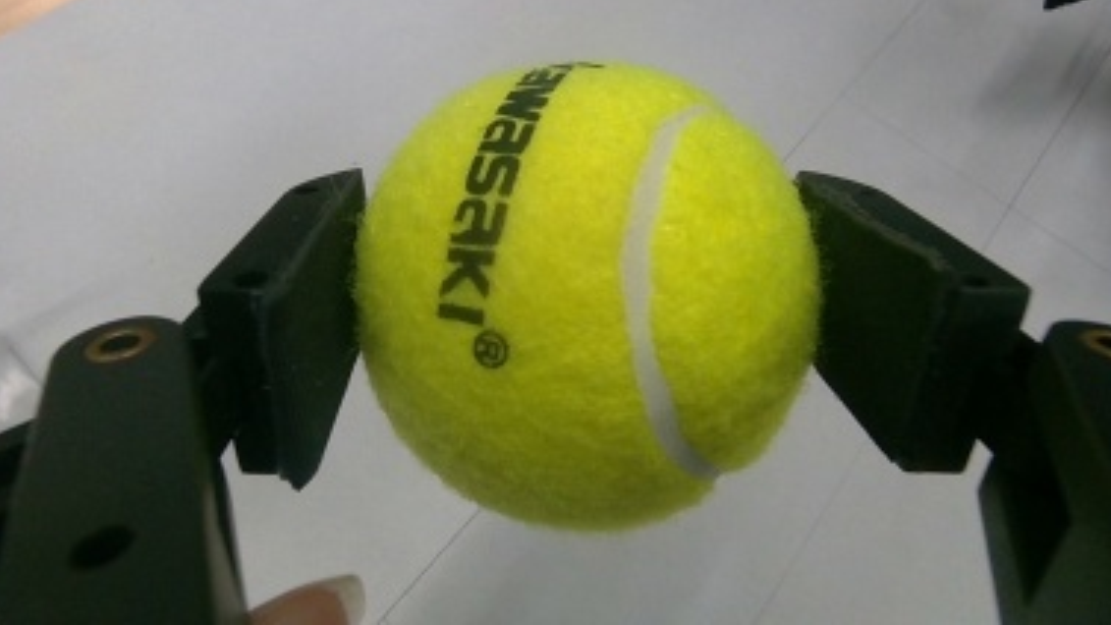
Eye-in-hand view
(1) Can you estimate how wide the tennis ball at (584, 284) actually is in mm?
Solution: To grasp the tennis ball at (584, 284), the gripper must open about 66mm.
